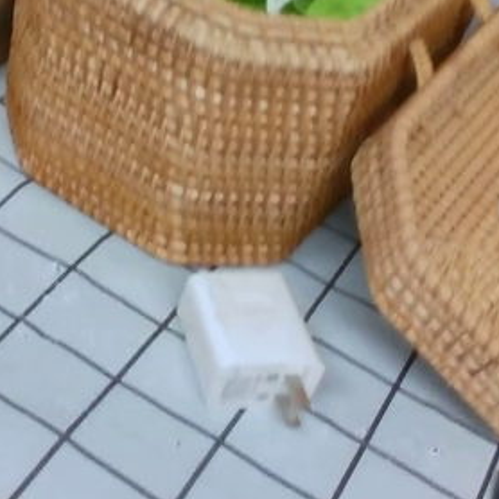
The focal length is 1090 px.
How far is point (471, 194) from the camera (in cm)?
48.6
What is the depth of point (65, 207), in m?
0.51
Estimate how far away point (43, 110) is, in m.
0.50
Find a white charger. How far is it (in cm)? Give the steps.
Location: (255, 356)
Endpoints: (195, 364), (306, 330)
Apparent size = √((306 − 195)² + (364 − 330)²) = 116 px
True size ≈ 4.8 cm
Distance = focal length × true size ÷ apparent size = 1090 × 4.8 ÷ 116 = 45.1 cm
